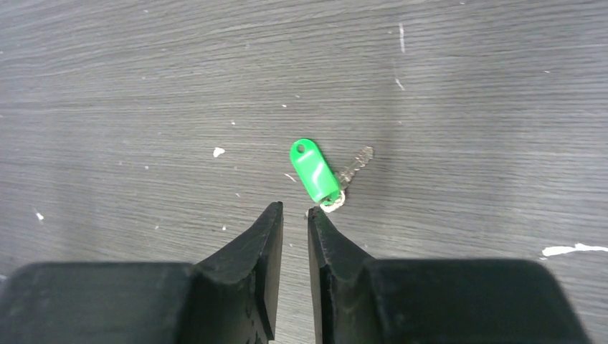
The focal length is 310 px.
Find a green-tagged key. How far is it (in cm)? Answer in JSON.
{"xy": [322, 184], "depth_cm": 20.7}
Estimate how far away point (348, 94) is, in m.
0.20
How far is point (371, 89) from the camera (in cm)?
19.2
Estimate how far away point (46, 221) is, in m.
0.36
